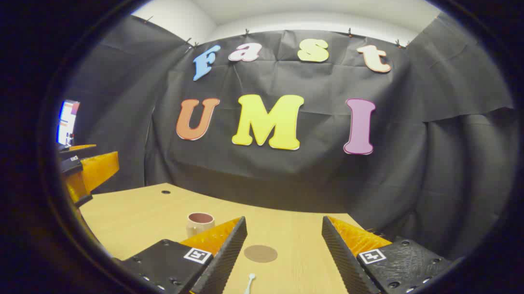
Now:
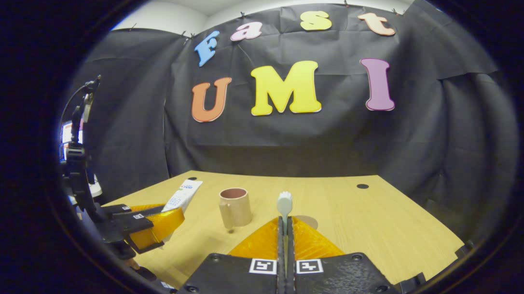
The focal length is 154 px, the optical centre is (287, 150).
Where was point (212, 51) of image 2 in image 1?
[208, 67]
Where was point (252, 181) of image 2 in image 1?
[222, 206]
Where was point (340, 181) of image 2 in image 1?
[309, 217]
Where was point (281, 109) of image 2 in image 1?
[260, 142]
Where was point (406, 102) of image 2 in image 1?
[386, 145]
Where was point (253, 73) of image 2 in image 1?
[240, 99]
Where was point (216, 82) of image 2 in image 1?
[204, 101]
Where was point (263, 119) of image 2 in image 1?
[241, 149]
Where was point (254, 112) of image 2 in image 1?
[234, 140]
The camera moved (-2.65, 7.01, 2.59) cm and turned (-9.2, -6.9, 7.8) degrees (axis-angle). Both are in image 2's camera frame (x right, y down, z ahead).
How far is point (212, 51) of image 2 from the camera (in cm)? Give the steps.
In image 1: (208, 67)
Lens distortion: too large to triangulate
Estimated depth ≈ 83.3 cm
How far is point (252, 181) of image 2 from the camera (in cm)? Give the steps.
In image 1: (222, 206)
Lens distortion: too large to triangulate
Estimated depth ≈ 70.3 cm
